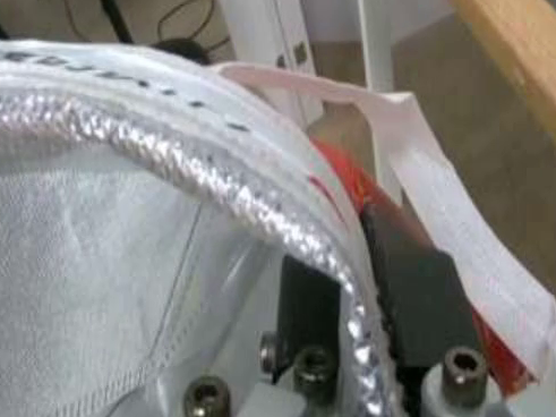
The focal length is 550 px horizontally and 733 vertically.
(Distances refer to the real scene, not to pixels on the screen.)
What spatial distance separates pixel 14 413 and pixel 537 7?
0.31 metres

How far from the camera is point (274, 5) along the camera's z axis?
1282 millimetres

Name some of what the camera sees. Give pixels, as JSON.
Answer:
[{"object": "white strap handle", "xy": [456, 226]}]

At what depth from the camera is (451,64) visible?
4.618 feet

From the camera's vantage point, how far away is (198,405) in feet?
0.30

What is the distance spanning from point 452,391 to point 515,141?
123.4 cm

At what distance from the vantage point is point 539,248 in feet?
3.42

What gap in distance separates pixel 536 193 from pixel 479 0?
2.883 ft

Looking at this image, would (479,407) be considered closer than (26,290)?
Yes

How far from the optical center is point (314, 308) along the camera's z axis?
106mm

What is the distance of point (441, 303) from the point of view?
0.11 m

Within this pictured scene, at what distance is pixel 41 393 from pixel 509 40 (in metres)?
0.28

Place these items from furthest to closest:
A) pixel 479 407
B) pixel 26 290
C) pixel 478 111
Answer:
pixel 478 111 → pixel 26 290 → pixel 479 407

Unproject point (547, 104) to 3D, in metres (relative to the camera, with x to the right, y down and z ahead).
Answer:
(0.143, -0.041, 0.283)

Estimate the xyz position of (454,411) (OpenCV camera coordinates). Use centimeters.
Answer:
(2.9, 2.5, 8.9)

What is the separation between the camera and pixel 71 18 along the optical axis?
2194mm

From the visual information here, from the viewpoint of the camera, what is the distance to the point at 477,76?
53.30 inches
